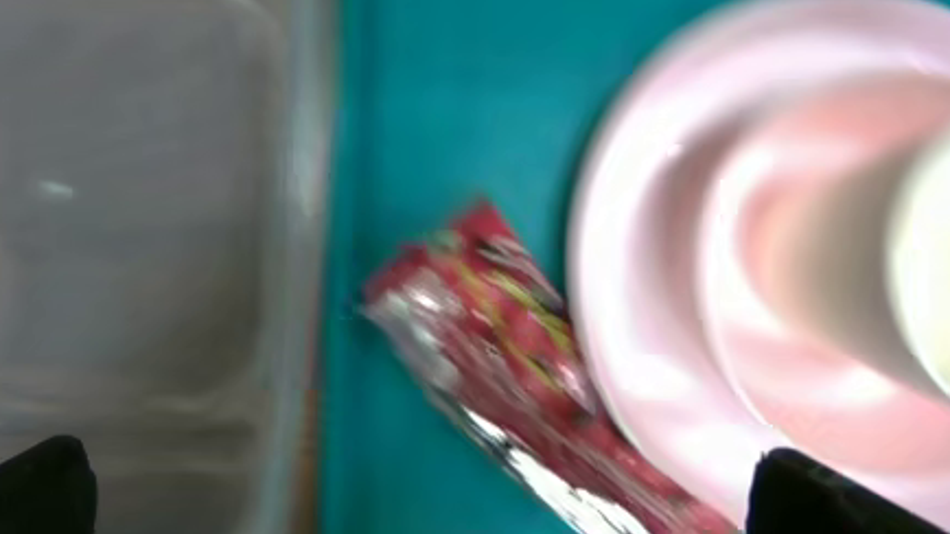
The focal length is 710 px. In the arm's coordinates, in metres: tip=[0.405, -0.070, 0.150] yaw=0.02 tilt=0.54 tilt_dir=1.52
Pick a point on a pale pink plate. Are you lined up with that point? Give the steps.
Pale pink plate: pixel (789, 38)
Where the gripper would land: (404, 364)
Error right in the picture ≈ 0.132 m
Error up in the picture ≈ 0.110 m
Picture right, in the arm's axes = (cos(yaw), sin(yaw)) = (cos(0.02), sin(0.02)) = (1.000, 0.020)
Picture up, in the arm's axes = (-sin(yaw), cos(yaw)) = (-0.020, 1.000)
Move = error right * picture right + error up * picture up = 0.132 * (1.000, 0.020) + 0.110 * (-0.020, 1.000) = (0.130, 0.113) m
Target = tip + move = (0.405, -0.070) + (0.130, 0.113) = (0.535, 0.043) m
Length of the move = sqrt(0.130^2 + 0.113^2) = 0.172 m
Lined up (within 0.02 m)? 0.172 >= 0.02, so no
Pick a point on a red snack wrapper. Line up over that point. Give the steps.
Red snack wrapper: pixel (462, 303)
Where the gripper would land: (404, 364)
Error right in the picture ≈ 0.019 m
Error up in the picture ≈ 0.020 m
Picture right, in the arm's axes = (cos(yaw), sin(yaw)) = (cos(0.02), sin(0.02)) = (1.000, 0.020)
Picture up, in the arm's axes = (-sin(yaw), cos(yaw)) = (-0.020, 1.000)
Move = error right * picture right + error up * picture up = 0.019 * (1.000, 0.020) + 0.020 * (-0.020, 1.000) = (0.019, 0.020) m
Target = tip + move = (0.405, -0.070) + (0.019, 0.020) = (0.424, -0.050) m
Length of the move = sqrt(0.019^2 + 0.020^2) = 0.028 m
Lined up before the move (within 0.02 m)? 0.028 >= 0.02, so no
